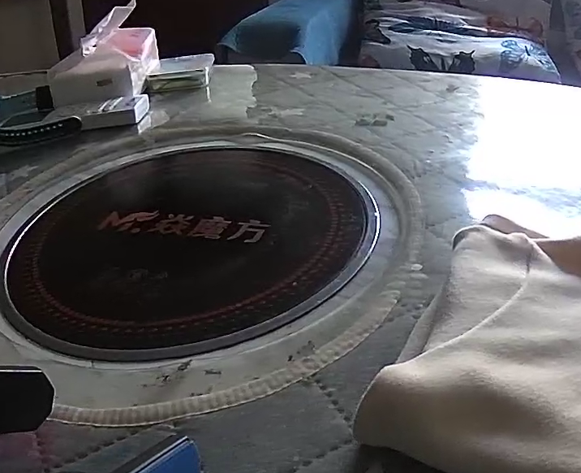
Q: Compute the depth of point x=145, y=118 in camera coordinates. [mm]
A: 543mm
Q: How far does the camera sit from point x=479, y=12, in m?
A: 1.769m
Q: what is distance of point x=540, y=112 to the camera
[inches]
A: 19.9in
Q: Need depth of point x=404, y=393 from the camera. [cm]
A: 19.1cm
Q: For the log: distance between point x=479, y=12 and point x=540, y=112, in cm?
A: 144.8cm
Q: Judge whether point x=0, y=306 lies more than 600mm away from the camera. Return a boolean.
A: false
